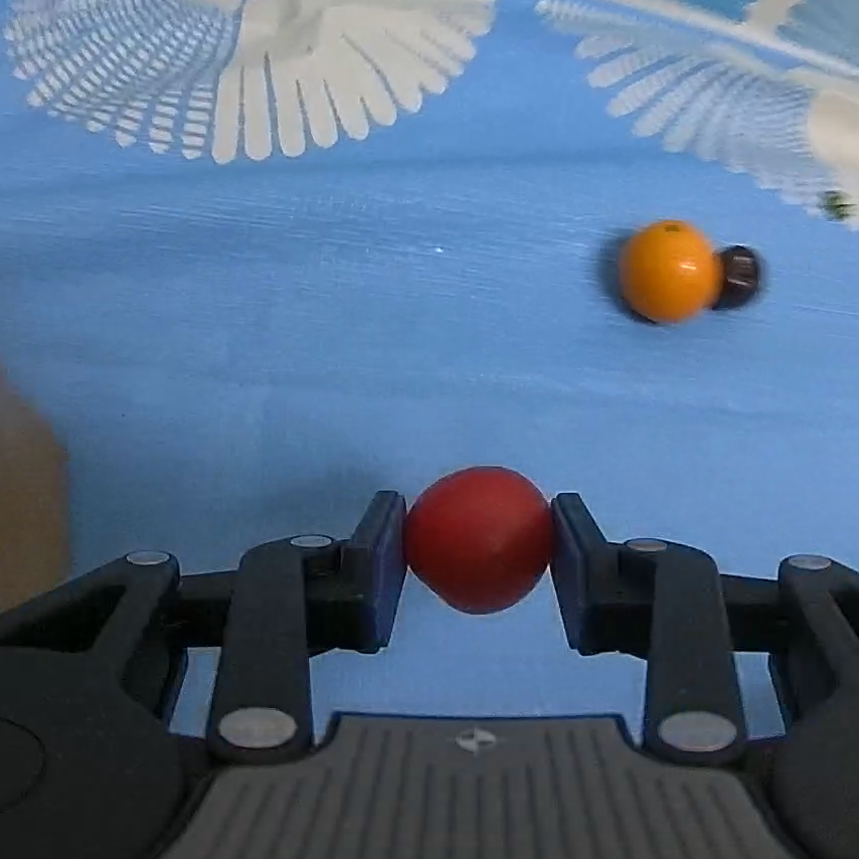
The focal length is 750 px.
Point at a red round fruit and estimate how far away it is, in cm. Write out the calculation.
Pixel: (478, 535)
Endpoints: (431, 486), (532, 588)
Size in the image = sqrt((532 - 431)^2 + (588 - 486)^2) = 144 px
Actual size ≈ 2.8 cm
Distance from the camera = focal length * actual size / size in the image = 750 * 2.8 / 144 = 14.6 cm
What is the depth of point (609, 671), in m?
0.22
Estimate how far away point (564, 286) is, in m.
0.29
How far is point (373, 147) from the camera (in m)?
0.30
